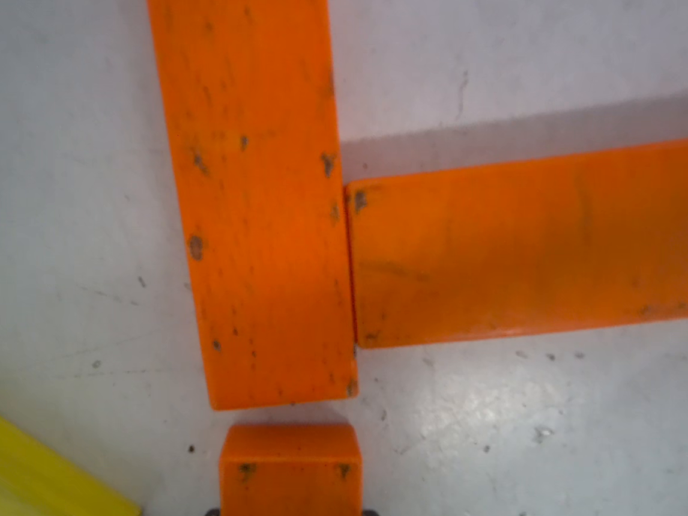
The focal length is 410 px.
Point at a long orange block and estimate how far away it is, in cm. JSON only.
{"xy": [676, 229], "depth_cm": 6.7}
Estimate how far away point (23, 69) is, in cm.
7.6
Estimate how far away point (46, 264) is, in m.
0.08
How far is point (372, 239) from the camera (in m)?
0.07
